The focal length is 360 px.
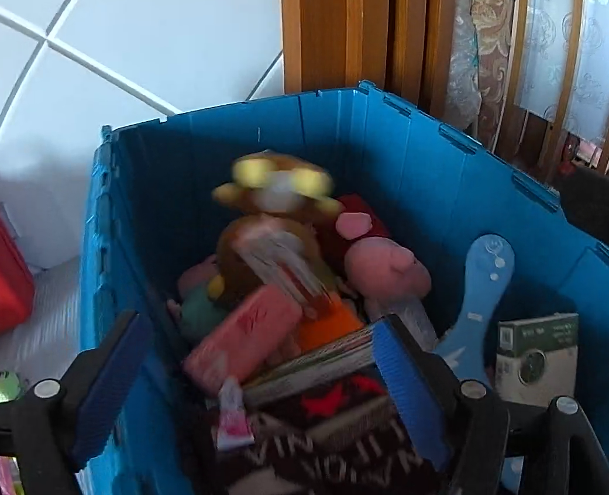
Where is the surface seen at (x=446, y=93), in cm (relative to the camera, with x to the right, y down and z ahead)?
(42.0, -42.7, 91.8)

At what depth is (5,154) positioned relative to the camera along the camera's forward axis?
0.460 m

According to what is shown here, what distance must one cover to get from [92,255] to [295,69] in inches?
22.26

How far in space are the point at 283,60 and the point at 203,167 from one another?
37.3 cm

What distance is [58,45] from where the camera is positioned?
42.5 centimetres

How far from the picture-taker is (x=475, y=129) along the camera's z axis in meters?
1.030

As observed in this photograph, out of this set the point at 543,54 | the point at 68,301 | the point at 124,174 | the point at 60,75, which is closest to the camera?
the point at 124,174

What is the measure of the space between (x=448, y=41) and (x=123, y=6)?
2.657ft

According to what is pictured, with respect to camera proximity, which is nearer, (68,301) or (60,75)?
(60,75)

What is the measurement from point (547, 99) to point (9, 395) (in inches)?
68.50

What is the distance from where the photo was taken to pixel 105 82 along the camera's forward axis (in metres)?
0.518

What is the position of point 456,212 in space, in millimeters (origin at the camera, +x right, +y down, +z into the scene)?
(189, -39, 418)

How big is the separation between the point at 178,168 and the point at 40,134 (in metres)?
0.291

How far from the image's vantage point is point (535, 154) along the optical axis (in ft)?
4.460

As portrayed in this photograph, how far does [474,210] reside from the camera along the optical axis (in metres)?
0.390

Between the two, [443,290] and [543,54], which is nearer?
[443,290]

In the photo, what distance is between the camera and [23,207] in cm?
53.2

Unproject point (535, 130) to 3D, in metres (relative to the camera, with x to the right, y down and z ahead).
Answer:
(1.020, -0.472, 1.274)

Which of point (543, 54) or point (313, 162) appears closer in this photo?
point (313, 162)

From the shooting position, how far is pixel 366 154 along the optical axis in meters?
0.559

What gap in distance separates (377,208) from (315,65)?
12.54 inches

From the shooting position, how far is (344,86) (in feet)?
2.364

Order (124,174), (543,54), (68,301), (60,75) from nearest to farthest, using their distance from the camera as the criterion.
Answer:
(124,174), (60,75), (68,301), (543,54)
